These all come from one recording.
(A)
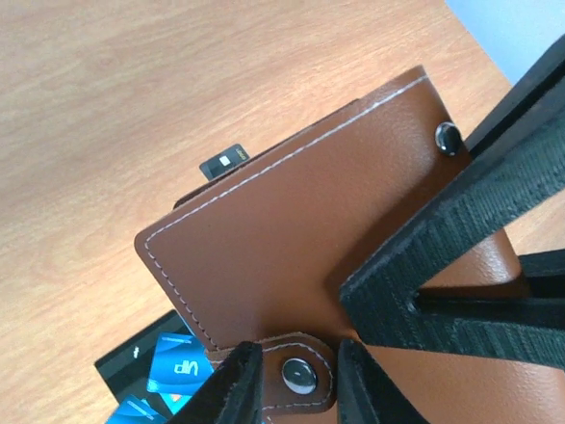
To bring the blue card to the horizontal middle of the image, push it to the right.
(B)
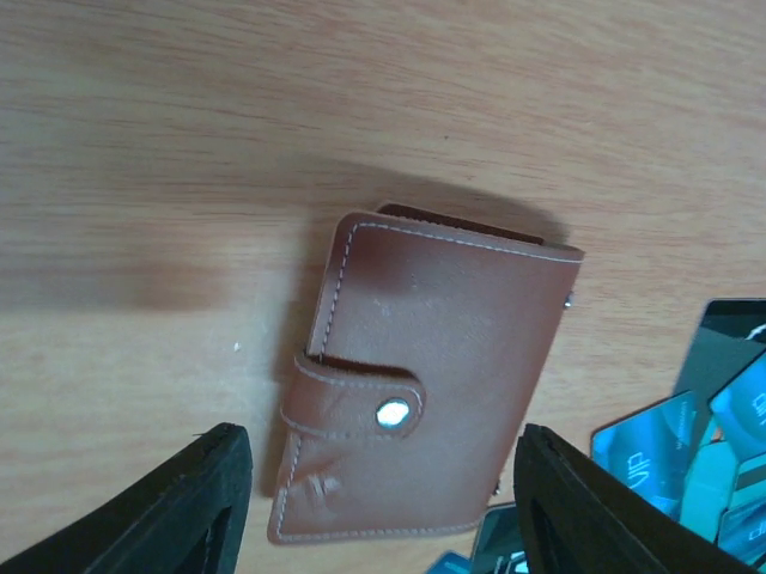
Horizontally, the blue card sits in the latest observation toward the right.
